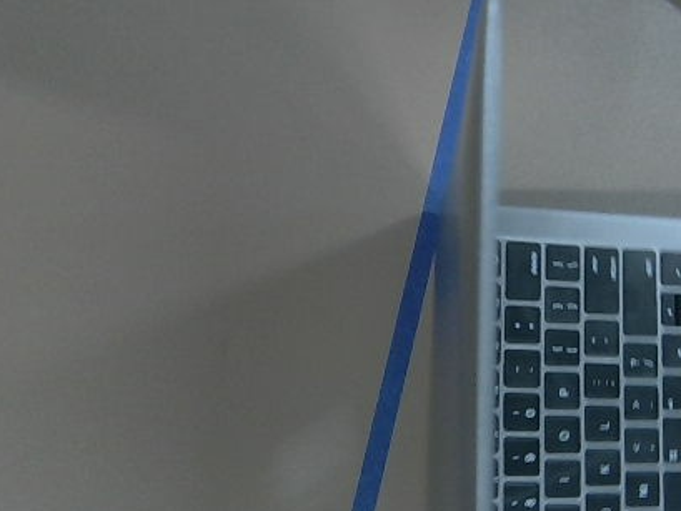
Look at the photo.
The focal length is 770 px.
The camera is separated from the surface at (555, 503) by 321 mm.
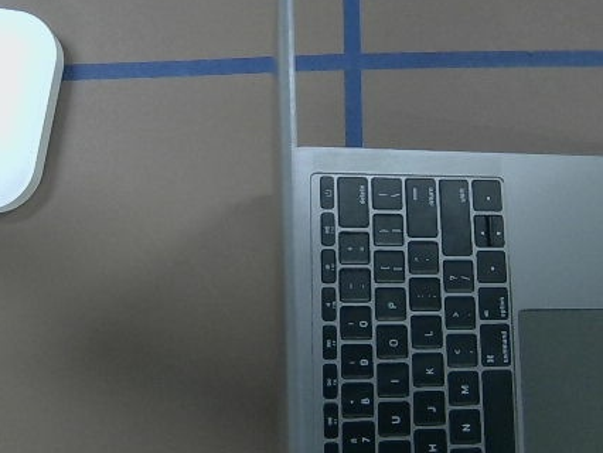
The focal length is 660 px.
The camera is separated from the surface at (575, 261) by 361 mm.
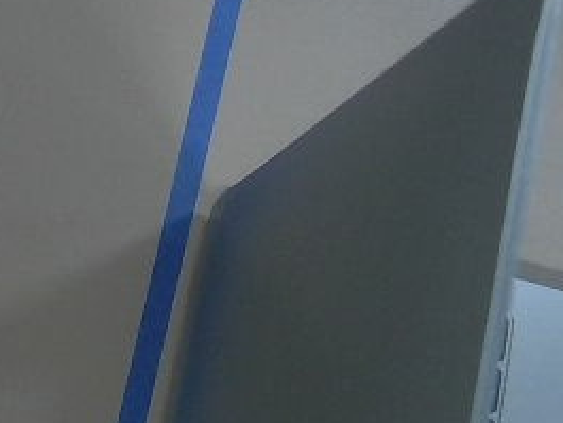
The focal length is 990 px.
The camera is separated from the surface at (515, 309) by 389 mm.
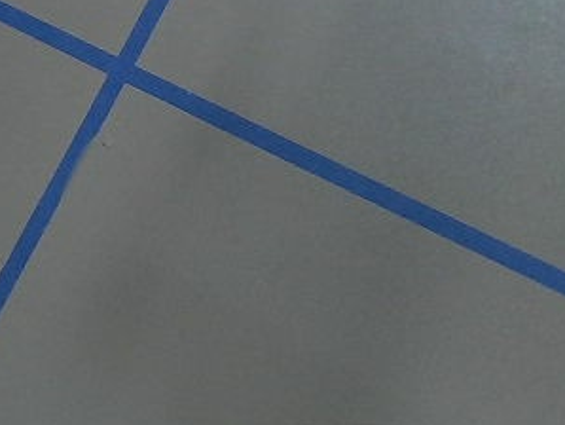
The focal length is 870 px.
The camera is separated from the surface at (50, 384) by 418 mm.
